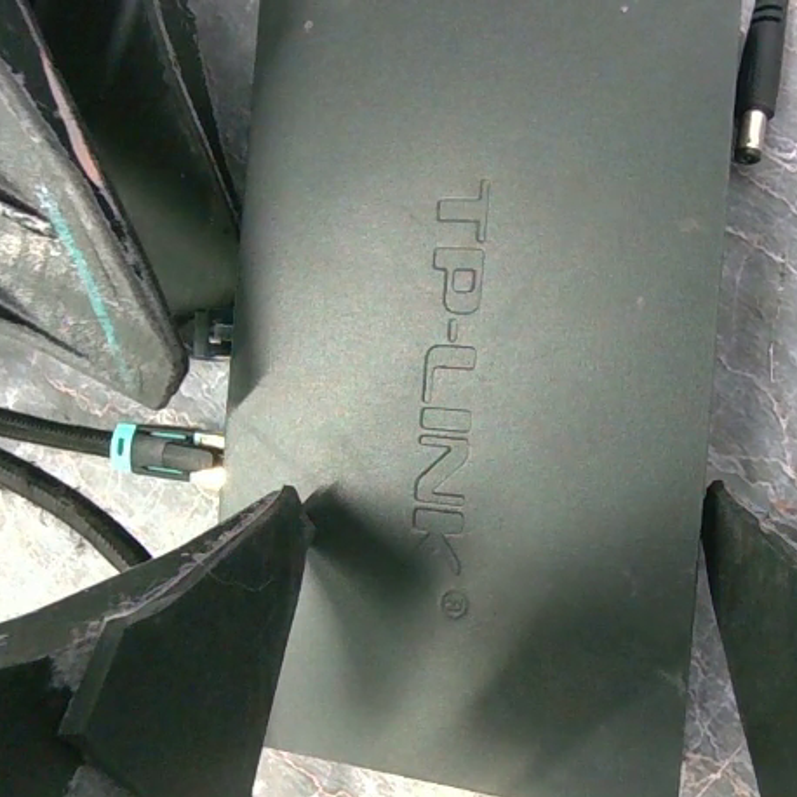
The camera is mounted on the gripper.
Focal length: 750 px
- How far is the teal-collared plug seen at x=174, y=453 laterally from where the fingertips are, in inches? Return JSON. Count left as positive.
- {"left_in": 2.9}
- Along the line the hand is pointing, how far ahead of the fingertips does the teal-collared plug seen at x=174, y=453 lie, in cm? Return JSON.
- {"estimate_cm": 2.0}
